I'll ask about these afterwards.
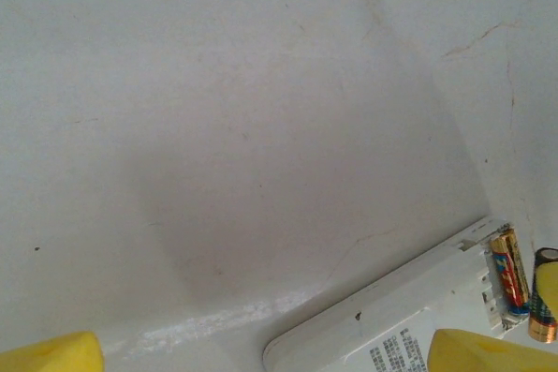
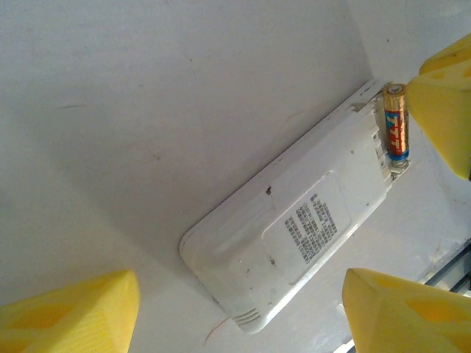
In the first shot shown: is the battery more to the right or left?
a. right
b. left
a. right
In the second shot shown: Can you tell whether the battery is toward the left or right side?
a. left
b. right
b. right
